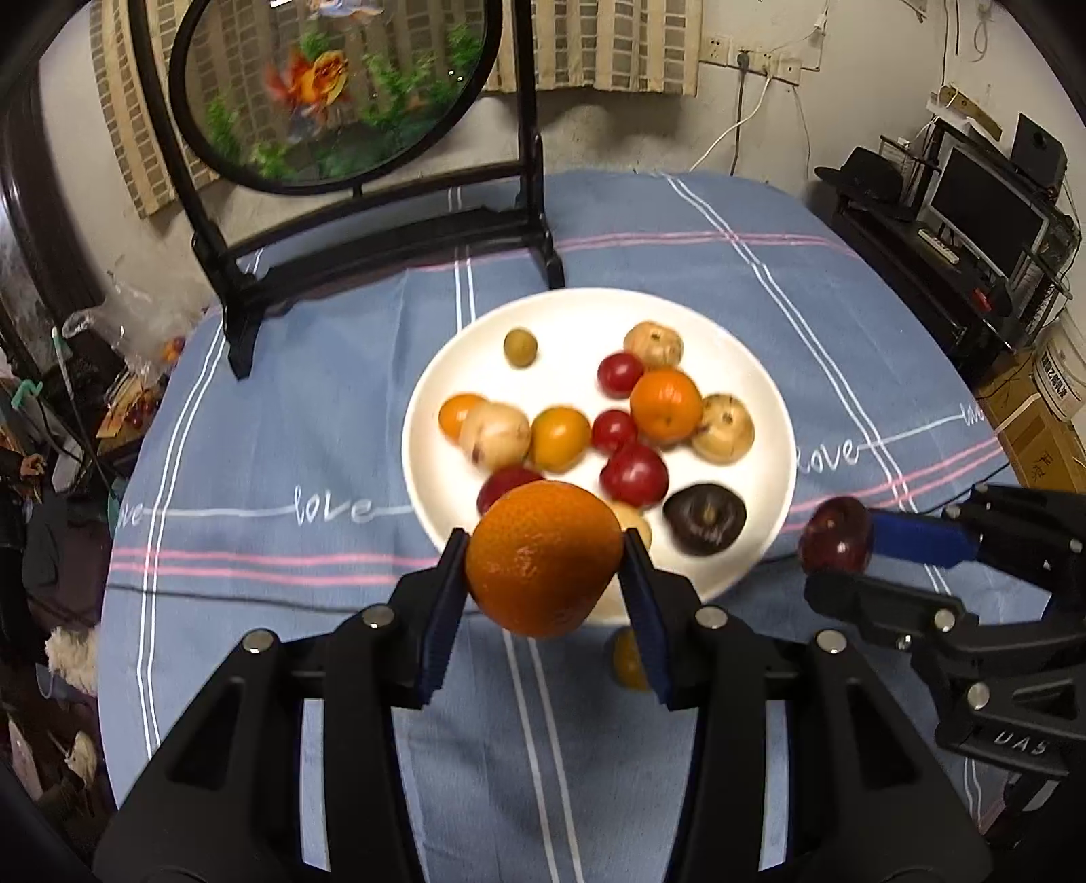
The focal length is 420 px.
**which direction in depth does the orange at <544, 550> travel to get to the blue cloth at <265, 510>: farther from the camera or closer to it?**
farther

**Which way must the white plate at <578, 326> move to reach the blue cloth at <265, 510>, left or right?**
left

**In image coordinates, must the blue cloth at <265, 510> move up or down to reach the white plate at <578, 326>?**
up

